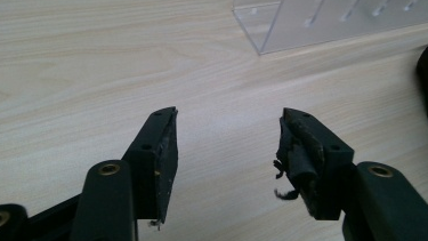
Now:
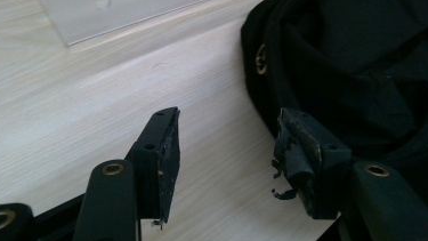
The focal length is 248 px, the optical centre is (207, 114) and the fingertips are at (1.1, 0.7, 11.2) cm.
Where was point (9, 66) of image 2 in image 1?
[216, 64]
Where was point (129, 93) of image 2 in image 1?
[316, 102]
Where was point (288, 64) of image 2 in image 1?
out of view
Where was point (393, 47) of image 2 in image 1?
out of view
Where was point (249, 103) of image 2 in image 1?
out of view
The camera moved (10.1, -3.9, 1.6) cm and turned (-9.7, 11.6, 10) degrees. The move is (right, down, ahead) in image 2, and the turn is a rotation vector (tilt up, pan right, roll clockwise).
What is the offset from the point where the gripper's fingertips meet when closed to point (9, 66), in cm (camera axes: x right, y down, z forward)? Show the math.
Match in image 1: (216, 64)
Lens distortion: small
With the camera's turn undone = (216, 64) rotated by (9.7, -11.6, -10) degrees = (151, 21)
Shift in x = 151 − 9 = 142 px
Pixels from centre = 151 − 207 = -56 px
Depth = (focal length × move right − pixels from centre × move ahead) / shift = (248 × 10.1 − (-56) × 1.6) / 142 = (2504.8 − (-89.6)) / 142 = 2594.4 / 142 = 18.3 cm
Right of the camera ≈ -14.8 cm
Down from the camera ≈ -3.6 cm
From the fingertips = (right, down, depth) − fingertips = (-14.8, -3.6, 18.3) − (1.1, 0.7, 11.2) = (-15.9, -4.3, 7.1) cm
Between the fingers? no
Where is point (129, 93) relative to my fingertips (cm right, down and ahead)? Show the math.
Match in image 1: (316, 102)
Lens distortion: small
With the camera's turn undone = (316, 102) rotated by (9.7, -11.6, -10) degrees = (255, 47)
Shift in x = 255 − 129 = 126 px
Pixels from centre = 255 − 207 = 48 px
Depth = (focal length × move right − pixels from centre × move ahead) / shift = (248 × 10.1 − 48 × 1.6) / 126 = (2504.8 − 76.8) / 126 = 2428 / 126 = 19.3 cm
Right of the camera = (x − centre x) × depth / focal length = (129 − 207) × 19.3 / 248 = -6.1 cm
Down from the camera = (y − centre y) × depth / focal length = (93 − 114) × 19.3 / 248 = -1.6 cm
From the fingertips = (right, down, depth) − fingertips = (-6.1, -1.6, 19.3) − (1.1, 0.7, 11.2) = (-7.2, -2.3, 8.1) cm
Between the fingers? no
